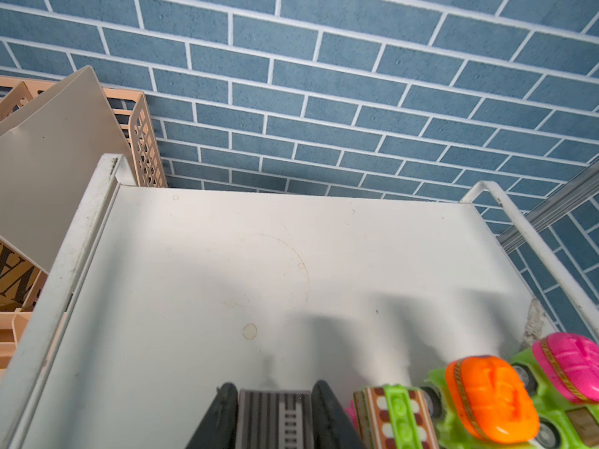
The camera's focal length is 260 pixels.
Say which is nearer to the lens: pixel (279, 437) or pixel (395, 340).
Pixel (279, 437)

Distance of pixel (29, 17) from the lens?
33.5 centimeters

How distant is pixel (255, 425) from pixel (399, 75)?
46.2 centimeters

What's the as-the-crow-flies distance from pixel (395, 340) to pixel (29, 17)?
57.4 centimeters

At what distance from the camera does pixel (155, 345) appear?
11.9 centimeters

